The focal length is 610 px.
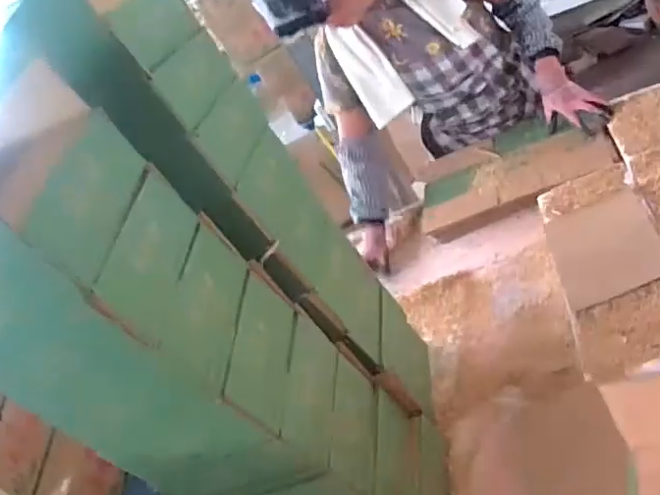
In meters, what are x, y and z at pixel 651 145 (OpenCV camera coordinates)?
(0.618, -0.221, 1.063)

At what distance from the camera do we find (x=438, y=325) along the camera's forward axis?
1.137 metres

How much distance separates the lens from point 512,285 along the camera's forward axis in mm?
1096

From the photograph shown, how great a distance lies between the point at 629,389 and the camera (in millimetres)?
445

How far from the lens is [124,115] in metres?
0.634

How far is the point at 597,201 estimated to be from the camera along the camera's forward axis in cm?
102.9

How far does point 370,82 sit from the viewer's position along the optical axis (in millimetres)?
1299

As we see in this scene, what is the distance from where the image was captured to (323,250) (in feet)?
2.908

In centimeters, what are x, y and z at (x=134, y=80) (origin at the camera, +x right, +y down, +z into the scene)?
(-22.9, -18.7, 63.8)

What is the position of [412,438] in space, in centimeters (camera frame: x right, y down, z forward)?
(11.7, 28.3, 86.4)

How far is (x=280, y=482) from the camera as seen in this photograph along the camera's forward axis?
688 mm

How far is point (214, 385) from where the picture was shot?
609mm
